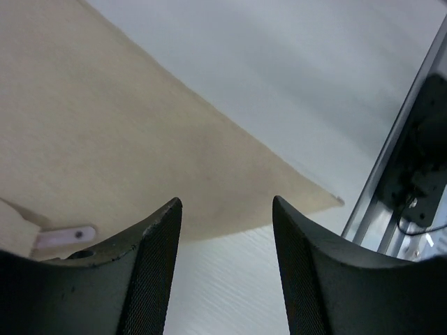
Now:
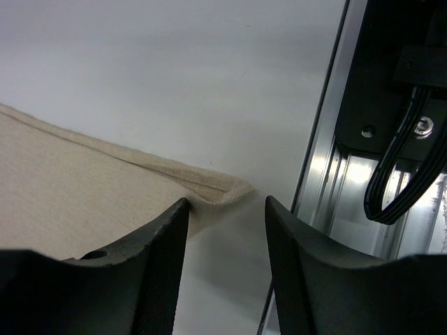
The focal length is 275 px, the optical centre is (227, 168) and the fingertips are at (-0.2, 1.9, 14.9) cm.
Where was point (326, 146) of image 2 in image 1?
[370, 196]
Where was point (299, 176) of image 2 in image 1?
[354, 207]
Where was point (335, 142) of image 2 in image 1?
[375, 196]
